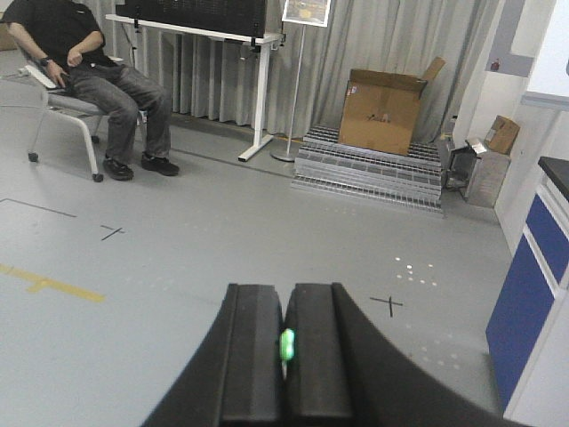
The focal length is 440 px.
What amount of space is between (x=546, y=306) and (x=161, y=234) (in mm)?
1618

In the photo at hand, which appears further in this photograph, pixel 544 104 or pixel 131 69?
pixel 131 69

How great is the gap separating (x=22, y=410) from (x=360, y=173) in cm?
222.1

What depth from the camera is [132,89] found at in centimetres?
260.8

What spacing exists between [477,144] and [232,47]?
6.683 feet

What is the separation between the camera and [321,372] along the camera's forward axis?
86 millimetres

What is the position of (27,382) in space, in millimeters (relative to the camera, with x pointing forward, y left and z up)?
(1305, 755, -542)

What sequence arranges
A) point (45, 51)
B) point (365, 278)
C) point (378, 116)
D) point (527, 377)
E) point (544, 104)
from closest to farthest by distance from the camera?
point (527, 377) < point (544, 104) < point (365, 278) < point (45, 51) < point (378, 116)

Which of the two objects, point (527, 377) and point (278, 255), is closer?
point (527, 377)

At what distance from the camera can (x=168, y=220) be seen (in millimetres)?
2277

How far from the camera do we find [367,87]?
9.591 ft

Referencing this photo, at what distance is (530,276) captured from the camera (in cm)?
133.3

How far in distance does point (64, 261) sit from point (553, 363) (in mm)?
1786

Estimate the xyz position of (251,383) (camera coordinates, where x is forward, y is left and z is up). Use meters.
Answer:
(0.083, 0.006, -0.035)

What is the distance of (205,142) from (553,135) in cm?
231.8

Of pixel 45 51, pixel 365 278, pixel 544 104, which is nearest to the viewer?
pixel 544 104

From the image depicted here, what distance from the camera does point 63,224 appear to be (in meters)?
2.120

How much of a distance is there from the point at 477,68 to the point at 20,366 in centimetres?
325.5

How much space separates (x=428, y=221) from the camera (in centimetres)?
265.1

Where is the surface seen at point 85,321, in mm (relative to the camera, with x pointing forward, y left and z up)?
(1558, 694, -434)

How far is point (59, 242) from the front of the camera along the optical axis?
1978 mm

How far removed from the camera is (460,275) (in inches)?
84.41

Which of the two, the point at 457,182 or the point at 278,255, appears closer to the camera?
the point at 278,255
